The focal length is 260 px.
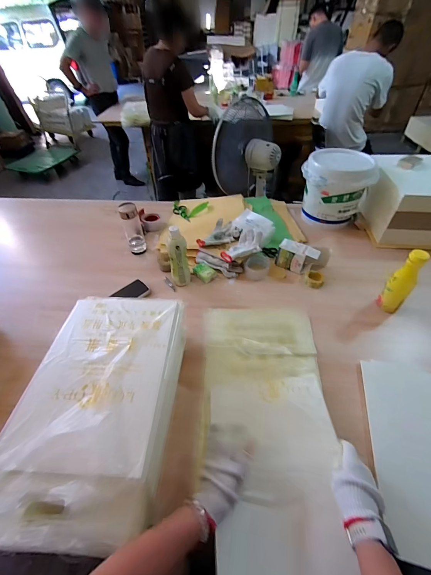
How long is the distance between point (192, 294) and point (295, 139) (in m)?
2.060

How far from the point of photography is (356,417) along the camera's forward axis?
601 millimetres

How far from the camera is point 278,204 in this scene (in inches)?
48.74

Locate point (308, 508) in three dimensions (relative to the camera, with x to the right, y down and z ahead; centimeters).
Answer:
(17.1, 40.5, 47.9)

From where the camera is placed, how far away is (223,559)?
1.390 feet

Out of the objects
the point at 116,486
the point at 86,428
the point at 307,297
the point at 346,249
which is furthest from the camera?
the point at 346,249

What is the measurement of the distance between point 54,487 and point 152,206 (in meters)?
1.087

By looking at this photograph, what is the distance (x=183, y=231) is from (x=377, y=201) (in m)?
0.778

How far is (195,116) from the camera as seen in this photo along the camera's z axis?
195.3cm

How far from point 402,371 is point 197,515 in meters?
0.613

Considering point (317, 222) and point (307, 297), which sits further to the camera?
point (317, 222)

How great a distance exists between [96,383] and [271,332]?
429 millimetres

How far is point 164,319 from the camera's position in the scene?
24.84 inches

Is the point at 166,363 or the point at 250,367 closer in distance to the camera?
the point at 166,363

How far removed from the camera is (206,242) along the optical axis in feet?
3.177

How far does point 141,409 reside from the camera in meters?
0.491

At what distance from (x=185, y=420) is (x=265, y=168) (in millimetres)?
1082

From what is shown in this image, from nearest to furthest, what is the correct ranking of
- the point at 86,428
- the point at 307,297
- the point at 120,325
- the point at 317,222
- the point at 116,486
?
the point at 116,486 → the point at 86,428 → the point at 120,325 → the point at 307,297 → the point at 317,222

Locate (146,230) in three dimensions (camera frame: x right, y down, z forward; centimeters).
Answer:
(-29.5, -24.1, 111.5)

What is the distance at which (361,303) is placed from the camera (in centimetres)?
84.5

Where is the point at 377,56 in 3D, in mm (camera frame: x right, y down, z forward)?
(993, -1417, 1604)

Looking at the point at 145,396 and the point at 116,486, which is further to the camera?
the point at 145,396

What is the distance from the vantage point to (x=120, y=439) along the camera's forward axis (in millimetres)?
454
